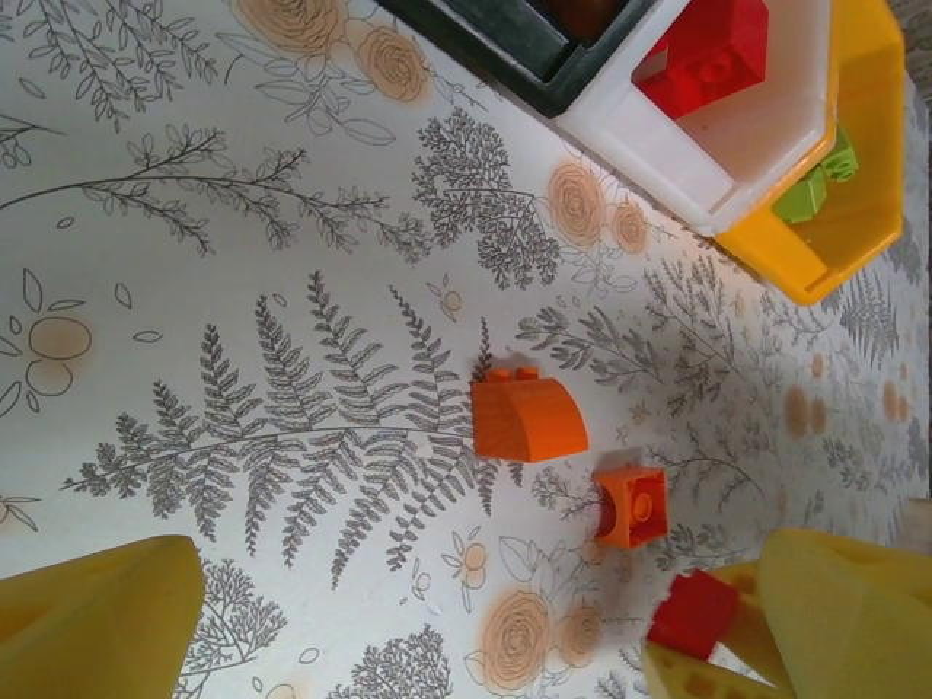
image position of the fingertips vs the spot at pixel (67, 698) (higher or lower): higher
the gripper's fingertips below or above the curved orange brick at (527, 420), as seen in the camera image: below
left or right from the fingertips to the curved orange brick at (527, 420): right
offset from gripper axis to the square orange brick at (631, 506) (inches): right 2.8, down 4.1
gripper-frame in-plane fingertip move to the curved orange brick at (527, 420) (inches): right 0.7, down 1.6
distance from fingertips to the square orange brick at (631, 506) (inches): 7.2
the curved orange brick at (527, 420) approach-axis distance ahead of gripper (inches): 4.1
